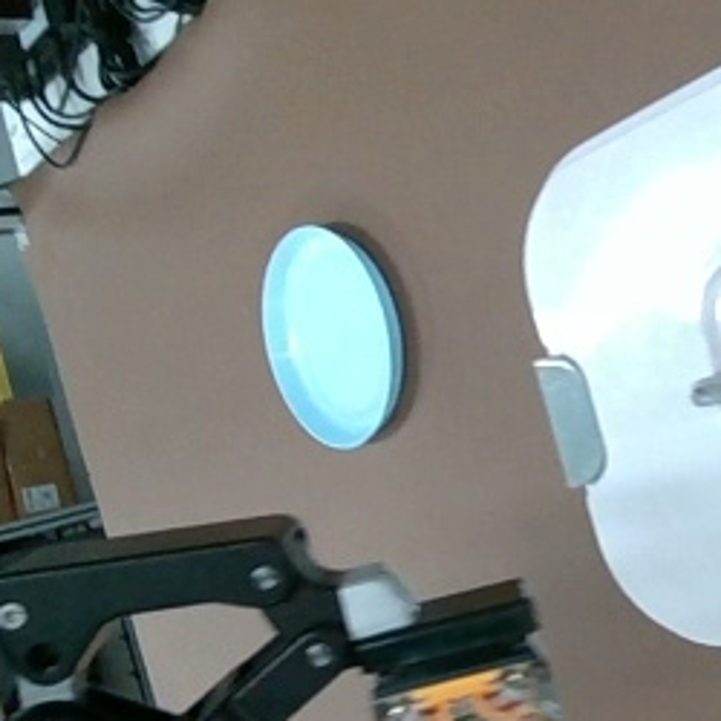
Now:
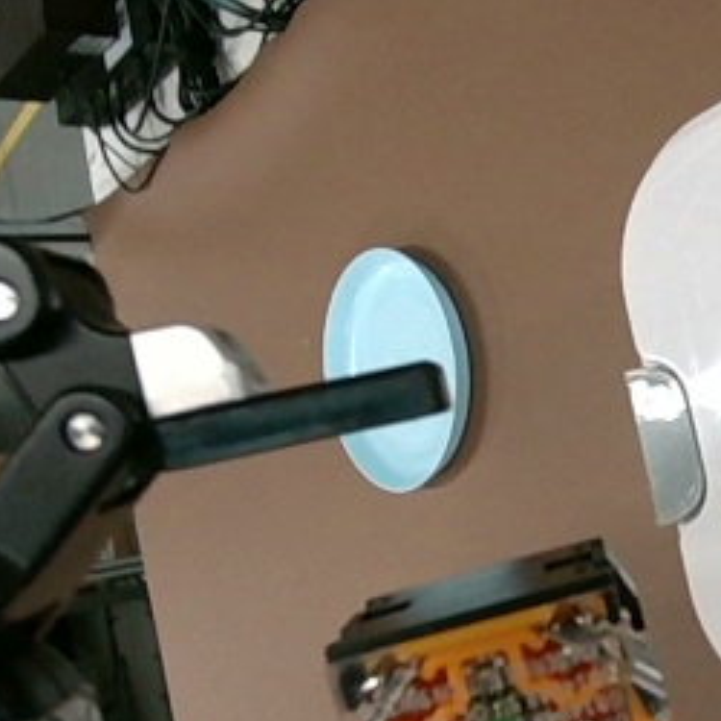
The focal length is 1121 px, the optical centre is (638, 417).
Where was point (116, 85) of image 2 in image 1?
[34, 63]
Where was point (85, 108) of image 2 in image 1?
[3, 85]
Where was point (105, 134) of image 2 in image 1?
[25, 109]
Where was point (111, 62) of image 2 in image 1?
[26, 41]
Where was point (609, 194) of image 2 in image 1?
[515, 183]
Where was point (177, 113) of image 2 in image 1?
[98, 91]
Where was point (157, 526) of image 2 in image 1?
[110, 477]
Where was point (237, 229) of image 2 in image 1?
[169, 204]
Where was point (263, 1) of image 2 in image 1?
out of view
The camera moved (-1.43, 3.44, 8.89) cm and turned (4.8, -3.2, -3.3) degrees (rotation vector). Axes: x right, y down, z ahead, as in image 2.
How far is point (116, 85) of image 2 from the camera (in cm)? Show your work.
Same point in image 1: (34, 63)
Lens distortion: too large to triangulate
Depth by eye ≈ 113.5 cm
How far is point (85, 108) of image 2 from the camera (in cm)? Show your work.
Same point in image 1: (3, 85)
Lens distortion: too large to triangulate
Depth by eye ≈ 118.4 cm
